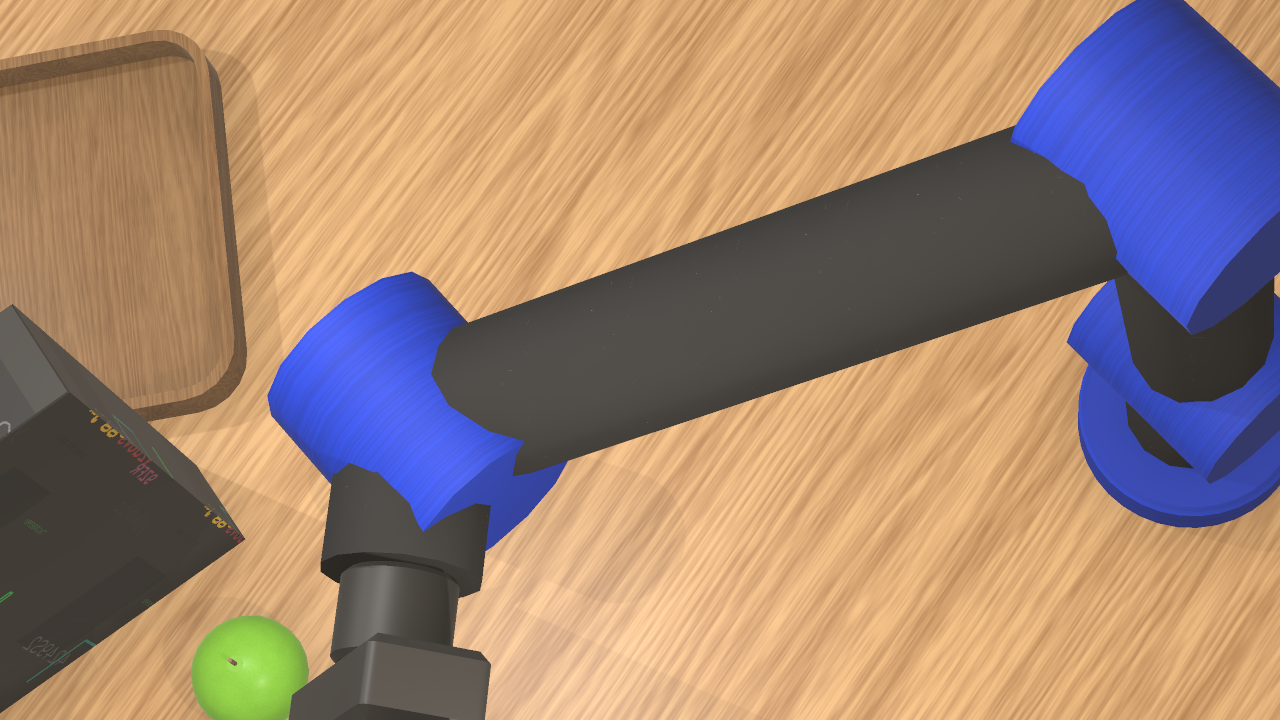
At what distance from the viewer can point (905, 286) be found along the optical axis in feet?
3.548

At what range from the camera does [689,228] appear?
1595mm

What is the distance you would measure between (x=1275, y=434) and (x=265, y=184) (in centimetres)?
61.6

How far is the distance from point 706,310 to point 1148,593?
1.581 ft

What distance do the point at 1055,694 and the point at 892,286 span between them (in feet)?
1.546

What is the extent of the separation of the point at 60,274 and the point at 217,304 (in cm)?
10.2

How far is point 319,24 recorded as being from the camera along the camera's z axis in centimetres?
166.9

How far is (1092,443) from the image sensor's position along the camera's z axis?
1487 mm

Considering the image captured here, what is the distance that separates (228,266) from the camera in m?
1.602

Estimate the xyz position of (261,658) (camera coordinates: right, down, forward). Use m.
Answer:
(-0.209, 0.165, 1.493)

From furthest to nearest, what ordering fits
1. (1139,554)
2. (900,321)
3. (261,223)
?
(261,223) > (1139,554) > (900,321)

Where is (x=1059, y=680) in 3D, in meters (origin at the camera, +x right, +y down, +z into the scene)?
(0.231, 0.176, 1.486)

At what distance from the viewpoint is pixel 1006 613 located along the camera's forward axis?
150.1cm

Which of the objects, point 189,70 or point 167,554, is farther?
point 189,70

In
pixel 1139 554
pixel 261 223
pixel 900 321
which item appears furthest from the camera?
pixel 261 223

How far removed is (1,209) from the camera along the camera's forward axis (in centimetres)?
165.9

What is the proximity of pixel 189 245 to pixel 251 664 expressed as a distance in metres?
0.283

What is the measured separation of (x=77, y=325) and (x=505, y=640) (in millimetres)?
332

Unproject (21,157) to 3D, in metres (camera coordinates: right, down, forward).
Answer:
(-0.382, -0.125, 1.667)

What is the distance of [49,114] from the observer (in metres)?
1.673

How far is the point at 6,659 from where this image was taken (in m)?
1.506
